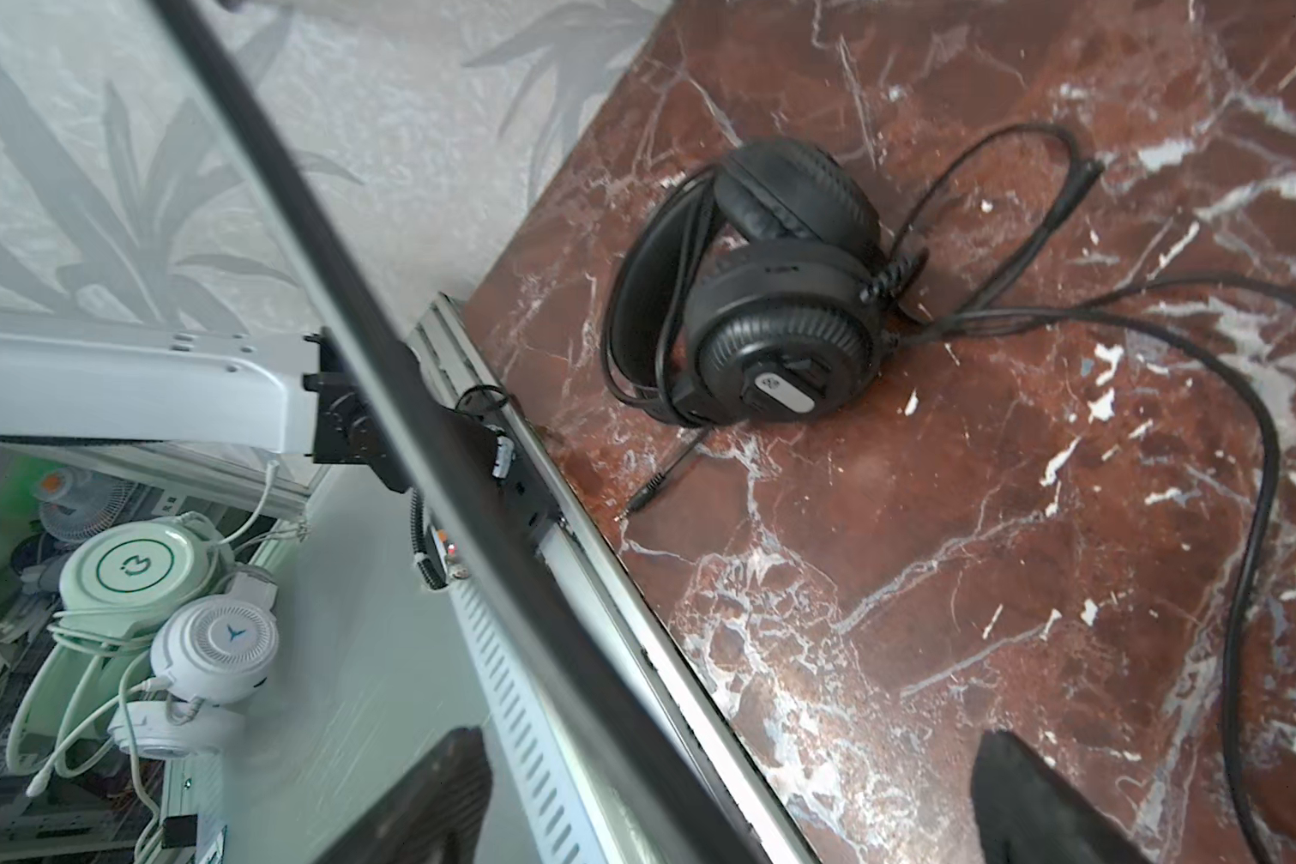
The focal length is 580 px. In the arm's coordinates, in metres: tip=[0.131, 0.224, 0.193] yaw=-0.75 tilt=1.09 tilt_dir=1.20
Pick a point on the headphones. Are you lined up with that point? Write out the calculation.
Headphones: pixel (780, 317)
Going straight down, the gripper lands at: (985, 760)
Gap right in the picture ≈ -0.033 m
Gap up in the picture ≈ 0.165 m
Picture right, in the arm's axes = (cos(yaw), sin(yaw)) = (cos(-0.75), sin(-0.75)) = (0.732, -0.682)
Picture up, in the arm's axes = (-sin(yaw), cos(yaw)) = (0.682, 0.732)
Move = gap right · picture right + gap up · picture up = -0.033 · (0.732, -0.682) + 0.165 · (0.682, 0.732) = (0.088, 0.143) m
Goal = tip + move = (0.131, 0.224) + (0.088, 0.143) = (0.219, 0.367) m
Length of the move = √(0.088² + 0.143²) = 0.168 m
Lined up (within 0.02 m)? 0.168 ≥ 0.02, so no
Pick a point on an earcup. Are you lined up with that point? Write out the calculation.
Earcup: pixel (785, 192)
Going straight down, the gripper lands at: (985, 760)
Gap right in the picture ≈ -0.023 m
Gap up in the picture ≈ 0.229 m
Picture right, in the arm's axes = (cos(yaw), sin(yaw)) = (cos(-0.75), sin(-0.75)) = (0.732, -0.682)
Picture up, in the arm's axes = (-sin(yaw), cos(yaw)) = (0.682, 0.732)
Move = gap right · picture right + gap up · picture up = -0.023 · (0.732, -0.682) + 0.229 · (0.682, 0.732) = (0.139, 0.183) m
Goal = tip + move = (0.131, 0.224) + (0.139, 0.183) = (0.270, 0.407) m
Length of the move = √(0.139² + 0.183²) = 0.230 m
Lined up (within 0.02 m)? 0.230 ≥ 0.02, so no
